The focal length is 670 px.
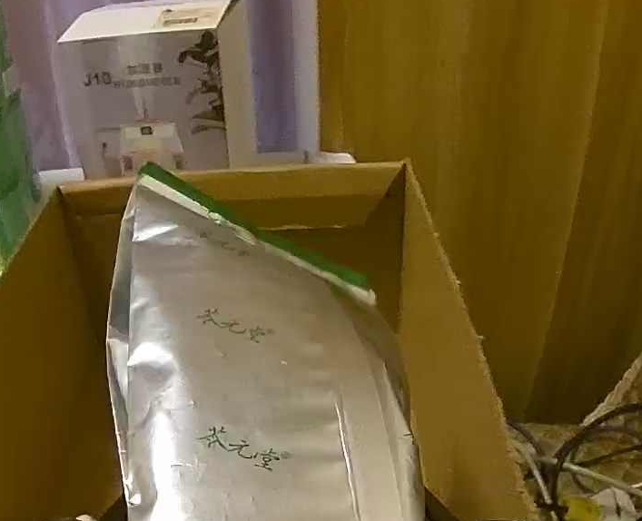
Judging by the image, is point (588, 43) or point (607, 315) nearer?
point (588, 43)

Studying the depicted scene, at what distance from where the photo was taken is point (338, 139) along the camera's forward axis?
2.323ft

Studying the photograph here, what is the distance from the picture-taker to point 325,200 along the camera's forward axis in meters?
0.396

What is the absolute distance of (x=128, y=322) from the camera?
0.133m

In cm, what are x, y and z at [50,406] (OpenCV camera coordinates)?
(-14.8, 7.8, 34.8)

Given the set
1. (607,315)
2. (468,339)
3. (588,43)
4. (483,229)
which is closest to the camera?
(468,339)

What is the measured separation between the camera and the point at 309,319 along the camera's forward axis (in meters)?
0.137

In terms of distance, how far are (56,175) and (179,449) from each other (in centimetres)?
62.2

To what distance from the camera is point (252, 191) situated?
1.284ft

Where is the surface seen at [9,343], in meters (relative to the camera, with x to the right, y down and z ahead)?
(-0.151, 0.038, 0.306)

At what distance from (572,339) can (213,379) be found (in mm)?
848

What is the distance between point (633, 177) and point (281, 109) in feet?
2.919

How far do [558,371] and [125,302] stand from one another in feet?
2.868

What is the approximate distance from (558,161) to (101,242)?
1.743 feet

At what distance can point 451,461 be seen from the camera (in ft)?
0.985

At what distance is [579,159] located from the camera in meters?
0.734

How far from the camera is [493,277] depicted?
81.5 centimetres

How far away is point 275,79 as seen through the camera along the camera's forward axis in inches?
57.94

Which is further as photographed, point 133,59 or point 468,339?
point 133,59

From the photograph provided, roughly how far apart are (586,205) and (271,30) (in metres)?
0.887

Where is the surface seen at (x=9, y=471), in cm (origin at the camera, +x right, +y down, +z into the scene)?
(-14.5, 9.7, 28.4)

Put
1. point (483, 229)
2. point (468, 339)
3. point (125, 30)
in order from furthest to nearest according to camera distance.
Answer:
point (483, 229) > point (125, 30) > point (468, 339)
